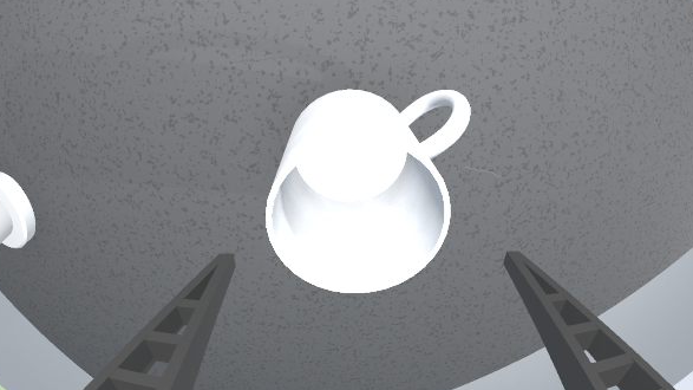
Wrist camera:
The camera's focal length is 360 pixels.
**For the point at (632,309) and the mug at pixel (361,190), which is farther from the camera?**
The more distant is the point at (632,309).

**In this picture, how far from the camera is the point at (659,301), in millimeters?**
1563mm.

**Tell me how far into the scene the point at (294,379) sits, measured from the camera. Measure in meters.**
Roughly 0.399m.

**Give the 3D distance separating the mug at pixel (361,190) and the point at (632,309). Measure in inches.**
roughly 87.4in

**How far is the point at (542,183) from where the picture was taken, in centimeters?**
28.2cm or so.

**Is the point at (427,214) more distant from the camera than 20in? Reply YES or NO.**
NO

